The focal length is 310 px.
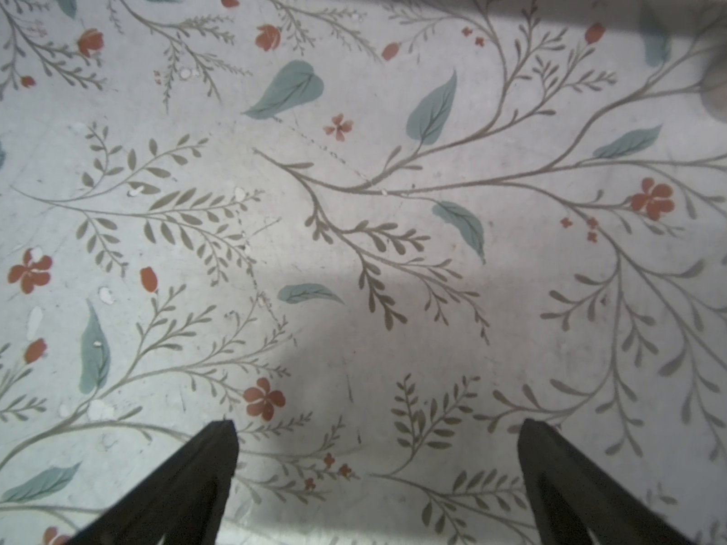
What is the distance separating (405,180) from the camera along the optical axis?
0.398 ft

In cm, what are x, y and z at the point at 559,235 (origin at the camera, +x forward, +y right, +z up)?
(11.5, 7.6, 1.4)

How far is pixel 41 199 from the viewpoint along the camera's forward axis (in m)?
0.131

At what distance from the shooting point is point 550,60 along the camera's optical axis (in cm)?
12.3

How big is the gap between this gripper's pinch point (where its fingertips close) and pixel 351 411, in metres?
0.020

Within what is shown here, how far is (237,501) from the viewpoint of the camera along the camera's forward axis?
113 millimetres

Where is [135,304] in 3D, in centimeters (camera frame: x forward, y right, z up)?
(12.4, -8.9, -1.2)

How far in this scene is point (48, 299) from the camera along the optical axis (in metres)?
0.126

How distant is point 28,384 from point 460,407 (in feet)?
0.538

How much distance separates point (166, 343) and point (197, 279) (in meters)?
0.025

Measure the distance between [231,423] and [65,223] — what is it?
10.6cm

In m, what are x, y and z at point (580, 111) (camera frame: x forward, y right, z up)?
(0.119, 0.089, 0.061)

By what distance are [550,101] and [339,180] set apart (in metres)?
0.092

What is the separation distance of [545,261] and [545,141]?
0.046 metres

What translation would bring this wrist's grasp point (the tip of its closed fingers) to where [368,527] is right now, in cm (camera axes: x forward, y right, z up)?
(1.3, -0.3, -3.5)

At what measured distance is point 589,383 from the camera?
10.9cm

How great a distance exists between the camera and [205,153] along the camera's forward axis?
0.421 ft

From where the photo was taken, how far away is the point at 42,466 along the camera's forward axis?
0.392 ft

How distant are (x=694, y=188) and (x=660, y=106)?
34 mm

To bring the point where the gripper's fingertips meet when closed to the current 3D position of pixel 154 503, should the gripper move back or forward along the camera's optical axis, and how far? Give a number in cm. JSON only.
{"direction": "back", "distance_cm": 3.0}

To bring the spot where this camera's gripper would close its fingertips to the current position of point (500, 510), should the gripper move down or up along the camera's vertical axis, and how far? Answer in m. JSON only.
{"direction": "down", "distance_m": 0.029}

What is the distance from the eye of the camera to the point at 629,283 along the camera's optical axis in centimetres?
11.1
